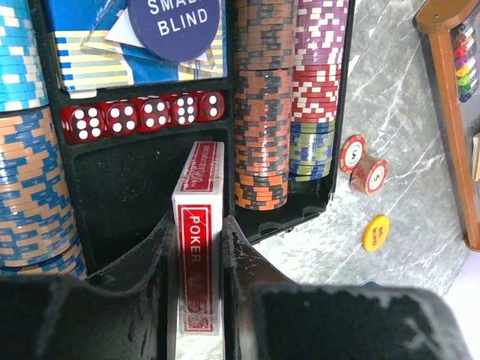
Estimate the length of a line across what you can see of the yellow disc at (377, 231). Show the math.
Physical span ≈ 4.9 cm
Edge pixels: (367, 251), (385, 216)
Span in the image = √((385 − 367)² + (251 − 216)²) = 39 px
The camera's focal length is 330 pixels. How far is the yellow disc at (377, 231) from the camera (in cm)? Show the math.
Distance from the camera = focal length × physical span / span in the image = 330 × 4.9 / 39 = 41.5 cm
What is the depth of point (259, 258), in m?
0.092
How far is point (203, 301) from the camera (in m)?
0.133
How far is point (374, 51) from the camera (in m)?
0.300
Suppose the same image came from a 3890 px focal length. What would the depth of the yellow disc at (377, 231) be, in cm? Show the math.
Distance from the camera = focal length × physical span / span in the image = 3890 × 4.9 / 39 = 488.7 cm
